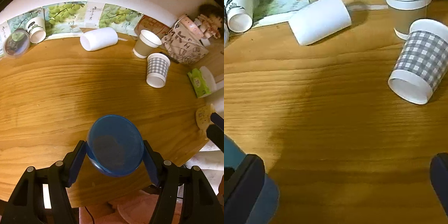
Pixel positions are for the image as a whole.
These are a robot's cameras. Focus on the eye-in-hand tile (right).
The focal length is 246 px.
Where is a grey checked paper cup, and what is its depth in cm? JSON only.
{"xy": [426, 62], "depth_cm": 25.6}
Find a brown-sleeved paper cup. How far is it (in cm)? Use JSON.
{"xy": [406, 1], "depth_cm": 29.0}
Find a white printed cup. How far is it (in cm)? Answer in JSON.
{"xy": [239, 9], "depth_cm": 43.9}
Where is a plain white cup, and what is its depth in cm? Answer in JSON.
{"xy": [321, 25], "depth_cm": 36.6}
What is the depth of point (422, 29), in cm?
27.3
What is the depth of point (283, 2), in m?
0.506
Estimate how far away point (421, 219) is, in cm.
21.6
